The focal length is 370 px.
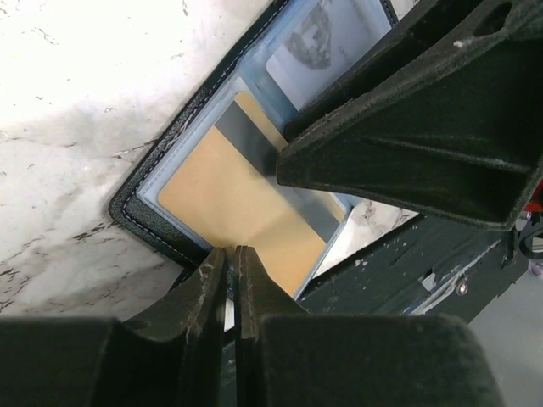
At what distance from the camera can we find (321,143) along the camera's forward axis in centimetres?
12.9

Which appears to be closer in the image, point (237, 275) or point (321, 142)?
point (237, 275)

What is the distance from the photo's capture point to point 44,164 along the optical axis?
4.28 inches

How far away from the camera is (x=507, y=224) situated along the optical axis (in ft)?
0.401

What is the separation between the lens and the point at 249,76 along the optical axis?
0.146 m

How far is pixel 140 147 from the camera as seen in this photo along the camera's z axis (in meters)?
0.126

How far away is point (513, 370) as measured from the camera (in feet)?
1.400

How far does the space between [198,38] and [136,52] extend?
0.079 feet

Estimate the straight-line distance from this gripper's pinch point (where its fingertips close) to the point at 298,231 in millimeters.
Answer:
37

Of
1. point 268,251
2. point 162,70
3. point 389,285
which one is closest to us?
point 162,70

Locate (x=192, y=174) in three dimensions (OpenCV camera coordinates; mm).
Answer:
(-30, -11, 136)

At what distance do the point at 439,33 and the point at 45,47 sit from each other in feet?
0.409

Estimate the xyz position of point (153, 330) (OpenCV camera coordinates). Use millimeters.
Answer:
(-22, 24, 68)

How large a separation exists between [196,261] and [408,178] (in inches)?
3.34

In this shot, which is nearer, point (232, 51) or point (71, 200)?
point (71, 200)

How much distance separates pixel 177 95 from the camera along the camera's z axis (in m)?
0.131

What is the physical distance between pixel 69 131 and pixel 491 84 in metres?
0.126

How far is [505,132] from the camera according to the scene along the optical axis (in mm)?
116

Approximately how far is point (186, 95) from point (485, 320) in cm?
34.6

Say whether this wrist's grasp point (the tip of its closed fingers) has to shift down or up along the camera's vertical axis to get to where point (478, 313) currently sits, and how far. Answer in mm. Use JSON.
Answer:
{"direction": "down", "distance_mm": 77}

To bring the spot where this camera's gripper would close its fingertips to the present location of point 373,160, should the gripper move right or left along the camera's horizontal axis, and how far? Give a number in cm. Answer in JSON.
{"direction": "right", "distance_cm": 5.1}

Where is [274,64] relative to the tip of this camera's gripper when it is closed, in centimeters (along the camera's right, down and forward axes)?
(1.7, -7.8, 0.3)

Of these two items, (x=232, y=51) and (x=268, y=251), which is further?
(x=268, y=251)

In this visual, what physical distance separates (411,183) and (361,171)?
0.71 inches

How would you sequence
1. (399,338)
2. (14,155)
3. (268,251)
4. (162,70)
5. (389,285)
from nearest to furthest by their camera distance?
1. (399,338)
2. (14,155)
3. (162,70)
4. (268,251)
5. (389,285)

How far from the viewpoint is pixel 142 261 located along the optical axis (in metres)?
0.134

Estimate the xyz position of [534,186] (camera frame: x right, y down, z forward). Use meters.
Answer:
(0.078, -0.005, 0.113)
